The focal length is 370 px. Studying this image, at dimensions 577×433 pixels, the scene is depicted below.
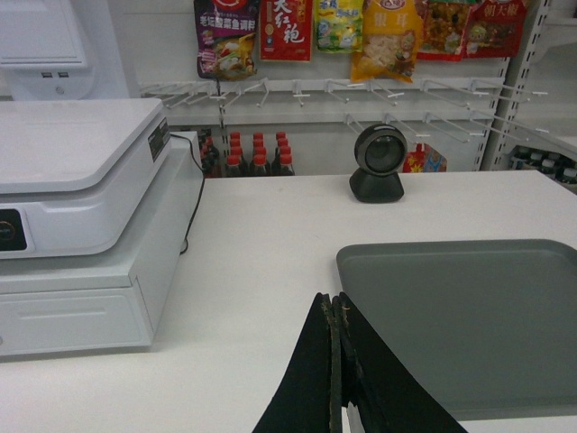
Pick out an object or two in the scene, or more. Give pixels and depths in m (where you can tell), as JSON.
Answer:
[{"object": "white cash register", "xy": [82, 217], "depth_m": 0.302}, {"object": "silver tray", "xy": [469, 316]}]

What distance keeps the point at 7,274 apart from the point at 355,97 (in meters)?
1.002

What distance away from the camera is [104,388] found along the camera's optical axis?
34.3 cm

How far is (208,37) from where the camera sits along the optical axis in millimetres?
963

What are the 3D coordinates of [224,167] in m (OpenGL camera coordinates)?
(-0.224, 0.177, -1.113)

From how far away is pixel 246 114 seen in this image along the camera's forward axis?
3.630ft

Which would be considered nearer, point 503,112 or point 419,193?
point 419,193

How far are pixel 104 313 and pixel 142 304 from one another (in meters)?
0.034

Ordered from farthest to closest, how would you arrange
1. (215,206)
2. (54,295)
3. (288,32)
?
1. (288,32)
2. (215,206)
3. (54,295)

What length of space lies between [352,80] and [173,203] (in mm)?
782

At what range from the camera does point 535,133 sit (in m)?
1.089

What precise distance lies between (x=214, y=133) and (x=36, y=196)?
0.876m

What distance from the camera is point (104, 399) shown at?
0.334 meters

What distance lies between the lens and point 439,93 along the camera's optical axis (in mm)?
1128

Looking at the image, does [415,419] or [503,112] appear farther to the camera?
[503,112]

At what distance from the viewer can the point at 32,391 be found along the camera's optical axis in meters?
0.340

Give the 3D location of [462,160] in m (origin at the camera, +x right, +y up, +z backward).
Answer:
(0.569, 0.226, -1.260)

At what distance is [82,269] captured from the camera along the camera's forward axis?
324mm
